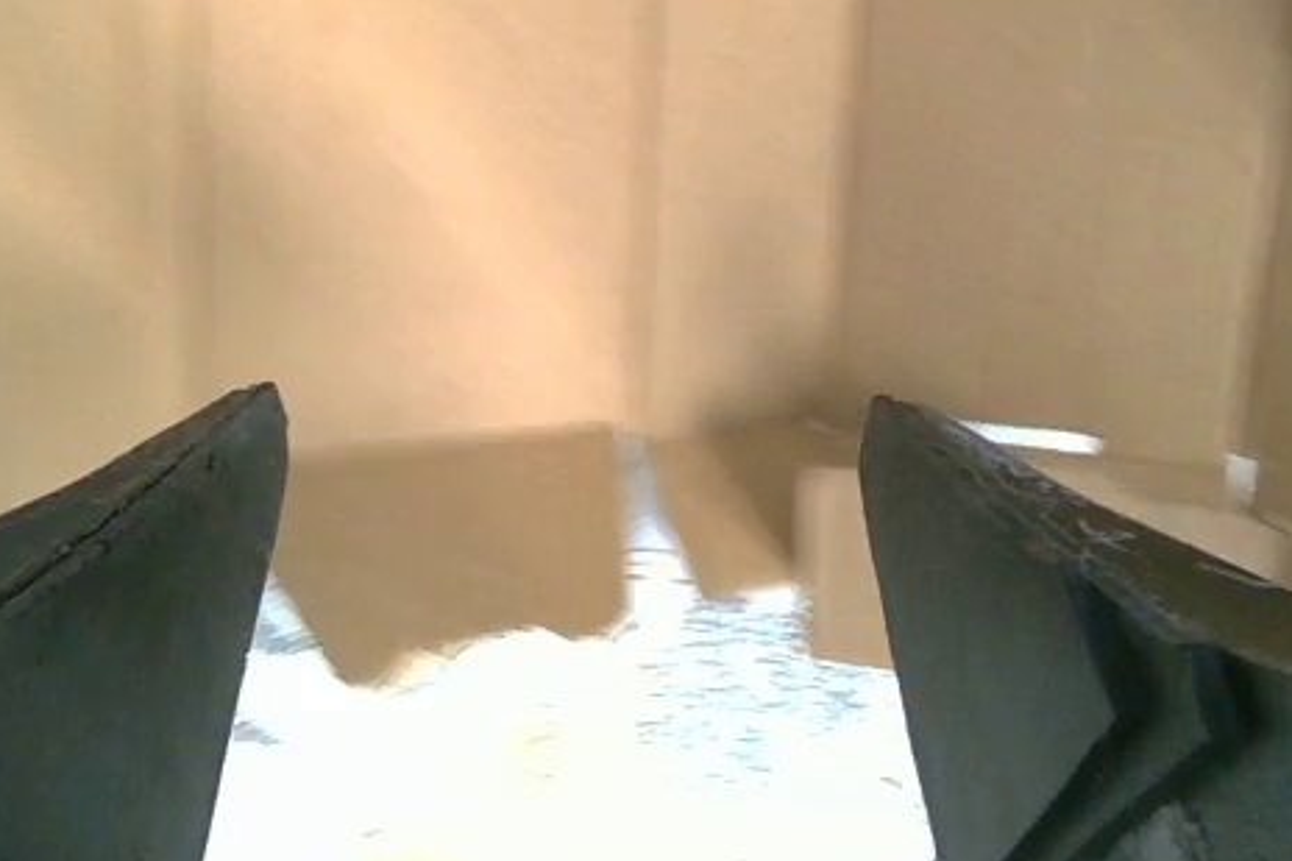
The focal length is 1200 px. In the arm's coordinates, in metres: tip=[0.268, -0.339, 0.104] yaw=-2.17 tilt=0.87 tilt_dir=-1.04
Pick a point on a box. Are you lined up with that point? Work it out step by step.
Box: pixel (636, 12)
Going straight down, the gripper lands at: (370, 330)
Error right in the picture ≈ 0.056 m
Error up in the picture ≈ 0.064 m
Picture right, in the arm's axes = (cos(yaw), sin(yaw)) = (cos(-2.17), sin(-2.17)) = (-0.564, -0.826)
Picture up, in the arm's axes = (-sin(yaw), cos(yaw)) = (0.826, -0.564)
Move = error right × picture right + error up × picture up = 0.056 × (-0.564, -0.826) + 0.064 × (0.826, -0.564) = (0.021, -0.082) m
Goal = tip + move = (0.268, -0.339) + (0.021, -0.082) = (0.289, -0.421) m
Distance to move = √(0.021² + (-0.082)²) = 0.085 m
Lined up (within 0.02 m)? 0.085 ≥ 0.02, so no
